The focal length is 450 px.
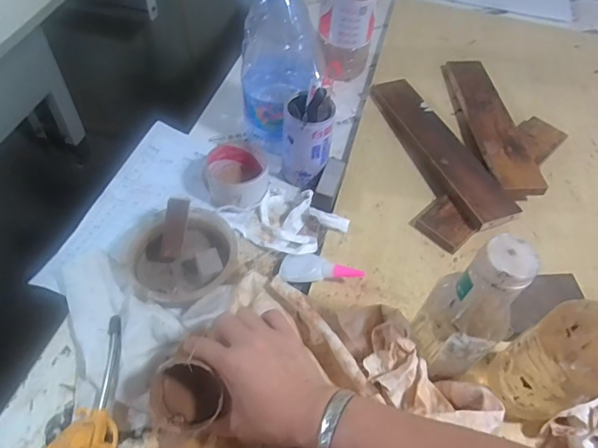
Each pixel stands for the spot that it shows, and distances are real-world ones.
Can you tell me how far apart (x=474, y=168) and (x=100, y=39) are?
1330mm

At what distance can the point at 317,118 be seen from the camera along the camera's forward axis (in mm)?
552

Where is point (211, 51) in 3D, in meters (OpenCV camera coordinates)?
(-0.275, -0.540, 1.408)

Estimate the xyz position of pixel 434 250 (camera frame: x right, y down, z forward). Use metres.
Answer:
(0.170, 0.034, 0.567)

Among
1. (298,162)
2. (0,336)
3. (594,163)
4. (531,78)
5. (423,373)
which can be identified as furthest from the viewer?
(0,336)

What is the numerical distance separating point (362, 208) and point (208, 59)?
40.87 inches

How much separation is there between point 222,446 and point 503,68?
0.77 m

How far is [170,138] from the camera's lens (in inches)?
26.73

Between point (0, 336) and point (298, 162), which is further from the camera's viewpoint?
point (0, 336)

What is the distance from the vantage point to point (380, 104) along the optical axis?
2.325ft

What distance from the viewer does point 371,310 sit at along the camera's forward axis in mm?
468

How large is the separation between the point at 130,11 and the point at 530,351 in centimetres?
135.3

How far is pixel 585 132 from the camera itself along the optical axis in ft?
2.40

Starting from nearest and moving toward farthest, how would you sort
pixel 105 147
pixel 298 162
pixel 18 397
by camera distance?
pixel 18 397, pixel 298 162, pixel 105 147

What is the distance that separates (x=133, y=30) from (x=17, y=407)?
4.301ft

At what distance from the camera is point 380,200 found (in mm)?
606

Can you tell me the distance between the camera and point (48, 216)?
172.9 cm

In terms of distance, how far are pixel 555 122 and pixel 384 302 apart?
1.521ft

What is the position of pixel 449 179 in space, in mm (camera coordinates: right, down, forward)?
(202, -60, 605)

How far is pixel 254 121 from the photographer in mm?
635

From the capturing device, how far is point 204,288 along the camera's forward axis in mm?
503

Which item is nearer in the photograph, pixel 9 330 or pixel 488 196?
pixel 488 196

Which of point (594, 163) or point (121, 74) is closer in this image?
point (594, 163)
